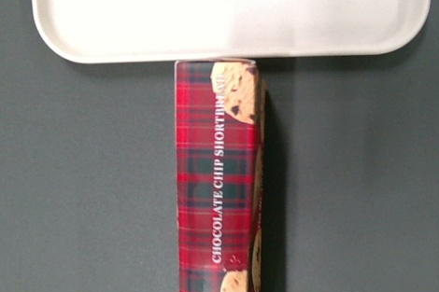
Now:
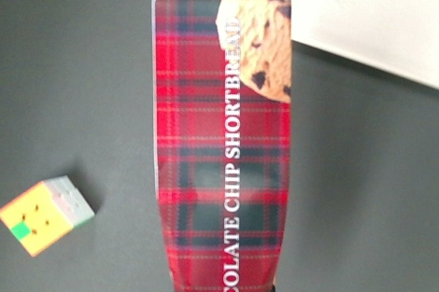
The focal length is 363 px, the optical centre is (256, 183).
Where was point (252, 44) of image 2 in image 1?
moved
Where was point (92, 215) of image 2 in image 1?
out of view
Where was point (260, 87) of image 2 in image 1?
moved
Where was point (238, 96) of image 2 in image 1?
moved
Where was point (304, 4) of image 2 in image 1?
[130, 9]
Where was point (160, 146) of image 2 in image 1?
moved
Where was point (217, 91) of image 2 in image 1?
moved
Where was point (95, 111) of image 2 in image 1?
out of view
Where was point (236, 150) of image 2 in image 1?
moved
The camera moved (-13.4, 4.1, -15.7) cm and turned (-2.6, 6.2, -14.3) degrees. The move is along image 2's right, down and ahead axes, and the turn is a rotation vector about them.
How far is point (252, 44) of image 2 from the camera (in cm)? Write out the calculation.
Same point in image 1: it moved, so can't triangulate
Estimated depth ≈ 10.5 cm
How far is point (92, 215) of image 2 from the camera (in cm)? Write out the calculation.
Same point in image 1: out of view, so can't triangulate
Estimated depth ≈ 41.6 cm
